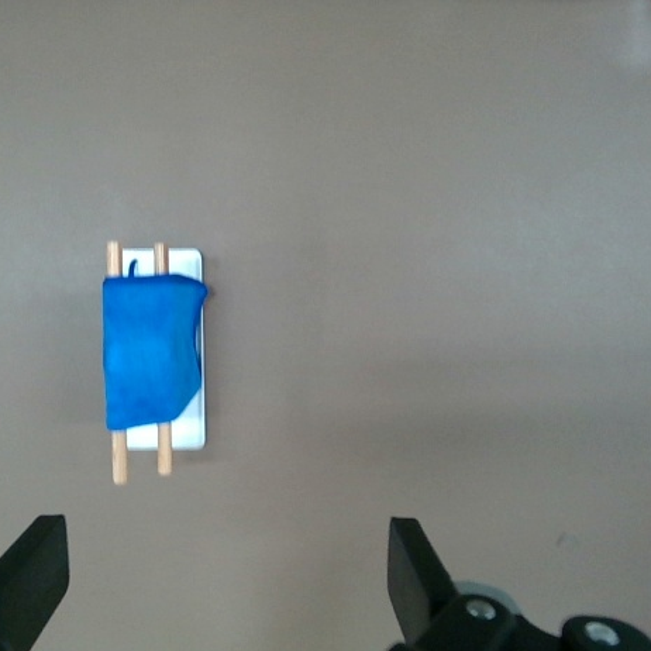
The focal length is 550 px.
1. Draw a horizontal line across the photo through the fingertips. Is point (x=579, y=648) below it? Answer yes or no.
Yes.
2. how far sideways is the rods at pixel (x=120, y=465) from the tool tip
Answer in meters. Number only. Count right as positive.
-0.134
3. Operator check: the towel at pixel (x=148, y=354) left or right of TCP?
left
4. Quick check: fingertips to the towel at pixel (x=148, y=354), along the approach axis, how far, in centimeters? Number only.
38.3
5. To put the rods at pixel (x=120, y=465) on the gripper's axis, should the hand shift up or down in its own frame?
down
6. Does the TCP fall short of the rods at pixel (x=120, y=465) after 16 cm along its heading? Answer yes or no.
Yes.
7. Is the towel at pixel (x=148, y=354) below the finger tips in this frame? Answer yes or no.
No.
